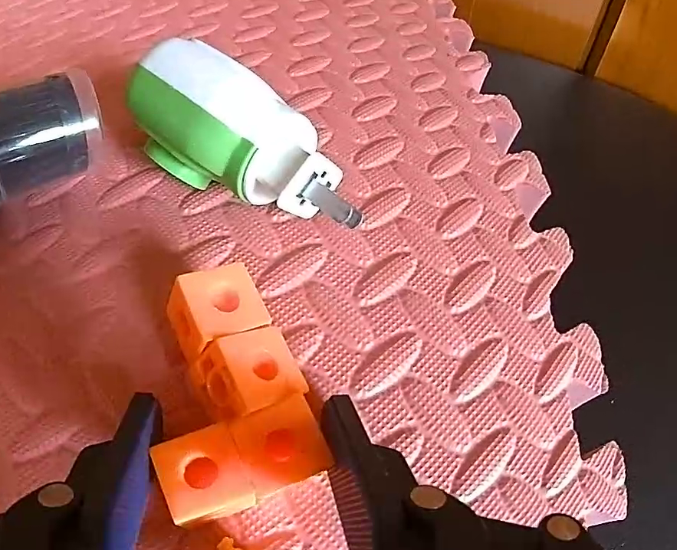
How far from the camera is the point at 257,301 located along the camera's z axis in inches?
4.85

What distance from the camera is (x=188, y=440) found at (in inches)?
3.88

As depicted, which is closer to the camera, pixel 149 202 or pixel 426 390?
pixel 426 390

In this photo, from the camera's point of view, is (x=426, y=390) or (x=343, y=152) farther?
(x=343, y=152)

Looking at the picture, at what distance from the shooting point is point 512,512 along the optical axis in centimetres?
12.1

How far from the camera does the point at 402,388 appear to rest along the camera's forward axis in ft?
0.451

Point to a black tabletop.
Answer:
[673,245]

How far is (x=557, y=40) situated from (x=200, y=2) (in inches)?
12.59

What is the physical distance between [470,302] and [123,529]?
12.7 cm

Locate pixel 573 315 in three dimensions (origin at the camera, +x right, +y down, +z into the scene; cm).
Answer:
(9.2, 1.5, 16.7)

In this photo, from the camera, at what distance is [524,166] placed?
8.14 inches

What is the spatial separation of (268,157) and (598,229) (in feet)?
0.535

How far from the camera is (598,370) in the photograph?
0.155 m

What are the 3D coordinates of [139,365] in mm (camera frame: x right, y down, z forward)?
(-57, 26, 126)

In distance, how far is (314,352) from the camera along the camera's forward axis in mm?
139

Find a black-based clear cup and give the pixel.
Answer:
(6, 145)

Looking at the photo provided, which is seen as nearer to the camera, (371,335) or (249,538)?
(249,538)

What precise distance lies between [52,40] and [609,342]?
1.048ft

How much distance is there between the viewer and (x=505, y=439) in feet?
0.438
